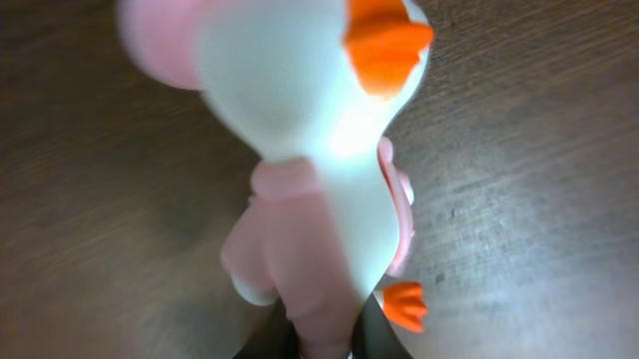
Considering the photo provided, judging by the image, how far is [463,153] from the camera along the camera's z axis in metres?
0.119

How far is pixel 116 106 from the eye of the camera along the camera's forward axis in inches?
4.24

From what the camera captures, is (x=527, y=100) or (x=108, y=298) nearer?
(x=527, y=100)

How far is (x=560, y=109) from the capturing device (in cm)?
11.5

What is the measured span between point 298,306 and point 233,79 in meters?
0.052

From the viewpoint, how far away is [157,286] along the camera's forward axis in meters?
0.134

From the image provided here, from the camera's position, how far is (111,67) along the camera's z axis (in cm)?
10.3

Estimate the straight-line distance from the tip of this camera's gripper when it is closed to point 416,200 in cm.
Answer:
5.6

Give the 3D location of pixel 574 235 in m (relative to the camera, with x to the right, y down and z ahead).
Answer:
(0.108, 0.024, 0.134)

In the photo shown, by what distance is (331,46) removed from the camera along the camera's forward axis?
66 millimetres

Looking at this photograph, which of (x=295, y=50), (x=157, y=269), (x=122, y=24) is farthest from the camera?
(x=157, y=269)

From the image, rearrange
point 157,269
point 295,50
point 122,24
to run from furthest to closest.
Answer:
1. point 157,269
2. point 122,24
3. point 295,50

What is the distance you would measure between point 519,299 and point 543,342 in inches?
1.28

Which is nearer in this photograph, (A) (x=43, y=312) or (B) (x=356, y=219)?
(B) (x=356, y=219)

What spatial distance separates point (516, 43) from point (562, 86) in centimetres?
2.4

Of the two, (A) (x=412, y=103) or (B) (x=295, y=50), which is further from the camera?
(A) (x=412, y=103)

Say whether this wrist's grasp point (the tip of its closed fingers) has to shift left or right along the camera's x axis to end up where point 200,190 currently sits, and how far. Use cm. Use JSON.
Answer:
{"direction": "left", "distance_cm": 4.3}

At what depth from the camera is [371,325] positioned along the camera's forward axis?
6.6 cm

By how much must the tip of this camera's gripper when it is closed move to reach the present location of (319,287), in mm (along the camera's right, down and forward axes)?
(1, -11, -26)

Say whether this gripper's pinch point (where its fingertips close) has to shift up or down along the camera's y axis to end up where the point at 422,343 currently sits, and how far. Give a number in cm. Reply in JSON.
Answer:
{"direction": "down", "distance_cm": 4.3}

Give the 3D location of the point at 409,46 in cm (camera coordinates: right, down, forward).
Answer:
(2.0, -2.8, 6.8)

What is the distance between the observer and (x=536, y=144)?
4.68 inches

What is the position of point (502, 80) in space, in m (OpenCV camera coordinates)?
(0.064, -0.034, 0.110)

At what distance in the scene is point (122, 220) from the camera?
0.123m

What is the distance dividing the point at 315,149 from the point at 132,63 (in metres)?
0.073

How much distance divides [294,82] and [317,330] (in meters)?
0.052
